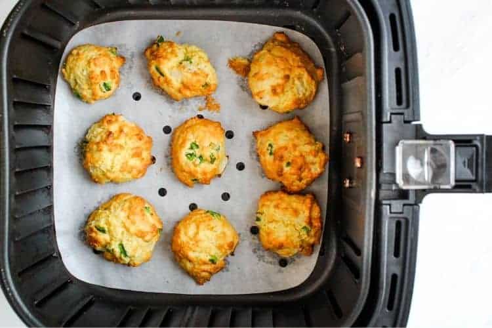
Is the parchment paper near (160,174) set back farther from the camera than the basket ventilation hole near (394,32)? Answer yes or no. Yes
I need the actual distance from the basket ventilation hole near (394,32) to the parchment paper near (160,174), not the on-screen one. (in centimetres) Best guess: 21 centimetres.
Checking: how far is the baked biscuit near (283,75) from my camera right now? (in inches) The camera is 21 inches from the baked biscuit near (283,75).
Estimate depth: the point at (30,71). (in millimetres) Somewhere near 524 millimetres.
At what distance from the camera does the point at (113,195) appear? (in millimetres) Somewhere near 556 millimetres.
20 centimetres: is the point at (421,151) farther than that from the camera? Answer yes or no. Yes
